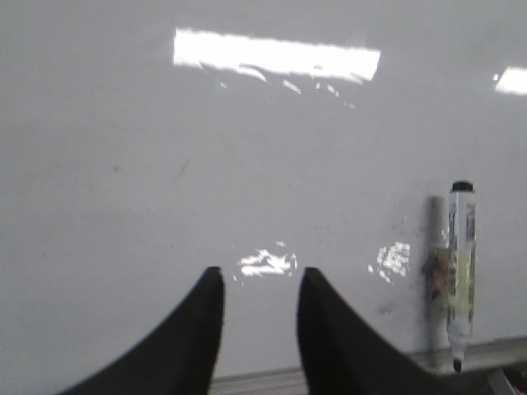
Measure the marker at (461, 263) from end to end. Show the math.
Real span ≈ 13.4 cm
Edges: (460, 371), (463, 181)
Span in the image = √((463 − 460)² + (371 − 181)²) = 190 px
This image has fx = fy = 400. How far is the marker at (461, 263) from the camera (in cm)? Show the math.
Distance = focal length × real span ÷ span in the image = 400 × 13.4 ÷ 190 = 28.2 cm
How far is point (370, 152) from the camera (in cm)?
28.9
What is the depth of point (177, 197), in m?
0.245
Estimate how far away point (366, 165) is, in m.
0.287
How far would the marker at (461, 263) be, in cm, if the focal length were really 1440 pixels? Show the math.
Distance = focal length × real span ÷ span in the image = 1440 × 13.4 ÷ 190 = 101.6 cm
